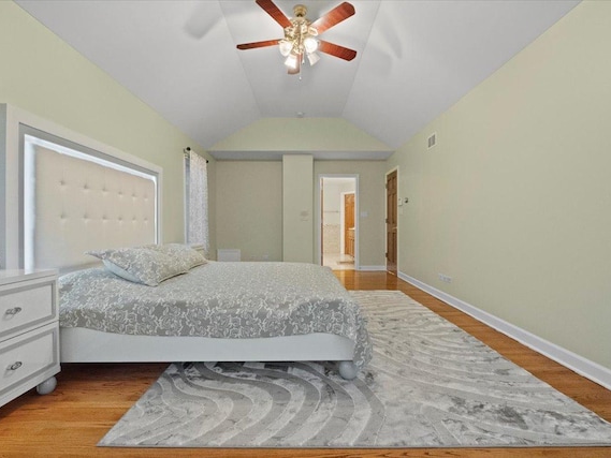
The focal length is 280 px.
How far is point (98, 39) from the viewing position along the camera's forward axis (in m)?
2.09

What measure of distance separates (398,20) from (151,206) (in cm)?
302

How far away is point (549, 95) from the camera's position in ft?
6.62

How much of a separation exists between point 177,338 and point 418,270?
11.8 ft

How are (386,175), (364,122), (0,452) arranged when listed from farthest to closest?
(386,175), (364,122), (0,452)

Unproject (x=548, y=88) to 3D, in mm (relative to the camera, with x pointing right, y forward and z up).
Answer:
(1719, 2025, 997)

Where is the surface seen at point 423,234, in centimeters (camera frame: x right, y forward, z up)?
(170, 409, -8)

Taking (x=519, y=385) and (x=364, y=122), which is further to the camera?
(x=364, y=122)

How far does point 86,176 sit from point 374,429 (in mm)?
2451

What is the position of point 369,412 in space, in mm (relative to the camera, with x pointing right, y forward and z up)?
(314, 1387, -897)

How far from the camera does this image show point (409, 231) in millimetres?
4603

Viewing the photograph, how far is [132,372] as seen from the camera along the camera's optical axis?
1.76 metres

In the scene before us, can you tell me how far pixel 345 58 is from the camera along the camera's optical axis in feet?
9.08

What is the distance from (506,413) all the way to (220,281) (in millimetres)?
1772

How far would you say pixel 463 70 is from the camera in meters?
2.74

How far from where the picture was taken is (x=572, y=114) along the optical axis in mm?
1841

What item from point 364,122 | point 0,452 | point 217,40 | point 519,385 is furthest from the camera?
point 364,122

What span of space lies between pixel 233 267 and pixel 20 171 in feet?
5.18

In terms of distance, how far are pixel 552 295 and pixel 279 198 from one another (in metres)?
4.67

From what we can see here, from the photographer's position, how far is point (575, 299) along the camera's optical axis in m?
1.83

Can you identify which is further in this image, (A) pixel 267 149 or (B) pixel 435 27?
(A) pixel 267 149

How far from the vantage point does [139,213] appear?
2709 millimetres

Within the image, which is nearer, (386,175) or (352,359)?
(352,359)
